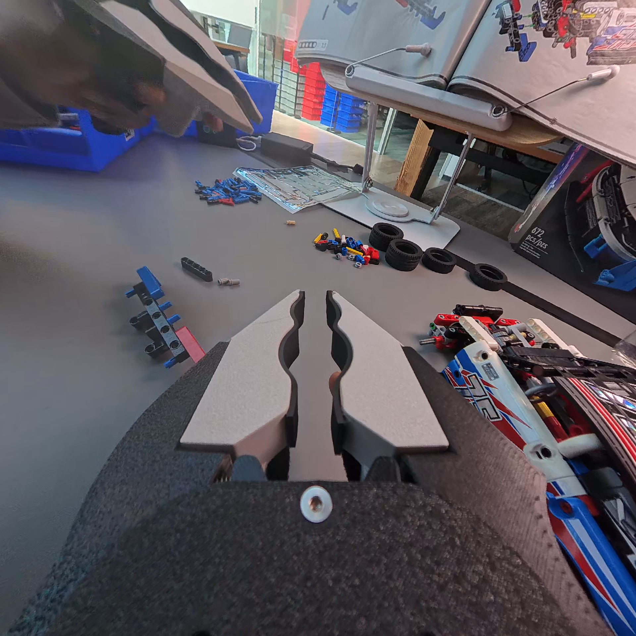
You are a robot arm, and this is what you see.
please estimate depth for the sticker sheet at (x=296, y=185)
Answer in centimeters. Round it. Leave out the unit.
47
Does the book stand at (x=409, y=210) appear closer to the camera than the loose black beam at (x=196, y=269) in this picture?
No.
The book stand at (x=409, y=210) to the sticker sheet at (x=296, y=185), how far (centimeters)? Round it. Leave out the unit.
20
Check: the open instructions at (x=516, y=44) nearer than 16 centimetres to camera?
No.
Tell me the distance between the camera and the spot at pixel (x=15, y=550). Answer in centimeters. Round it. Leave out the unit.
12
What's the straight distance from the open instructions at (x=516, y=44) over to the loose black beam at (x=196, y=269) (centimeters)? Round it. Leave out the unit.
38
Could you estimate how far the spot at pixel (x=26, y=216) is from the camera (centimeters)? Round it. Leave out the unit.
28
